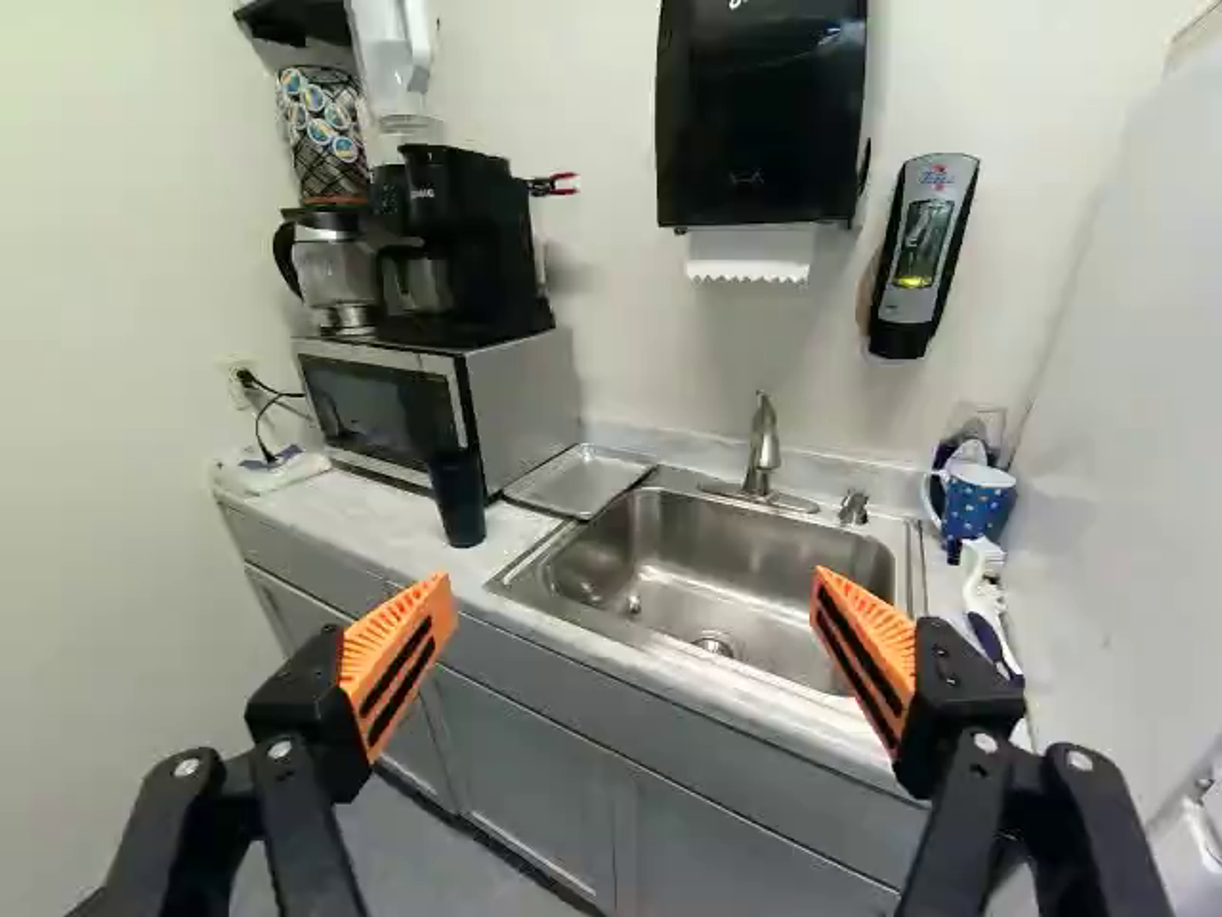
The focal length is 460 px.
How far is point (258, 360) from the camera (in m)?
1.09
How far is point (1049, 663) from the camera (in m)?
0.48
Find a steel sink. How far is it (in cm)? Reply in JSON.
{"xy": [716, 558], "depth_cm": 101.4}
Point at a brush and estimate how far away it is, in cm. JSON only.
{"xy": [988, 602], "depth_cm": 65.9}
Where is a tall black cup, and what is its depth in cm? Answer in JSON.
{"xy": [461, 497], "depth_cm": 79.1}
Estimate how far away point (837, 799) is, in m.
0.51
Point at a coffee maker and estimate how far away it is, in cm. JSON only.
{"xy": [463, 251], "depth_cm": 87.4}
